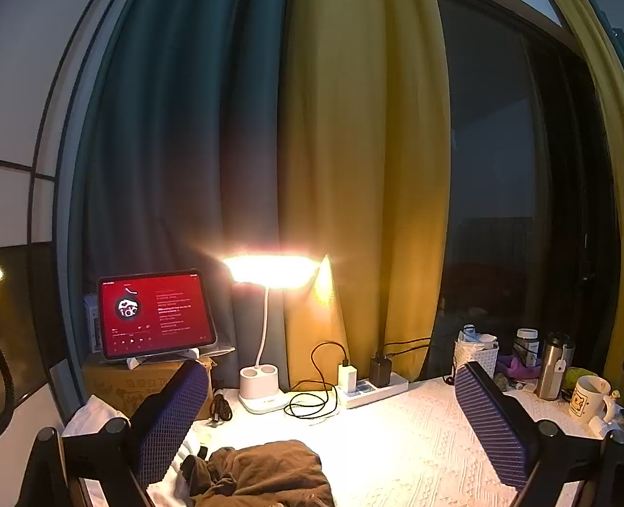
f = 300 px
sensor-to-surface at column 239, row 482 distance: 33 centimeters
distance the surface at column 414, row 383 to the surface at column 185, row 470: 60 centimeters
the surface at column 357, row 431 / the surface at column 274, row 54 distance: 80 centimeters
